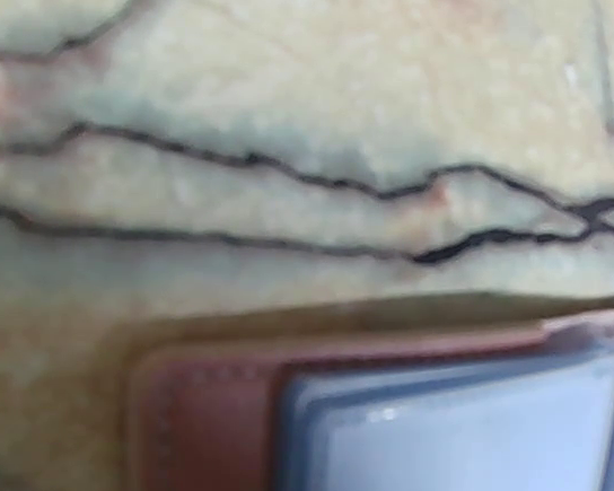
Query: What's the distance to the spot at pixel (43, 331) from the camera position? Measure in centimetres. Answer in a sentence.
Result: The depth of the spot at pixel (43, 331) is 7.1cm.
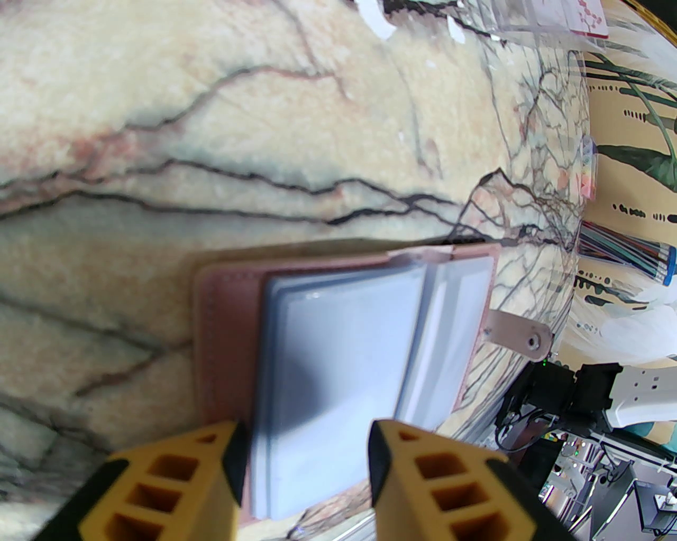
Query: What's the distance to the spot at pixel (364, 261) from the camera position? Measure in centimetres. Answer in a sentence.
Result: The depth of the spot at pixel (364, 261) is 10.3cm.
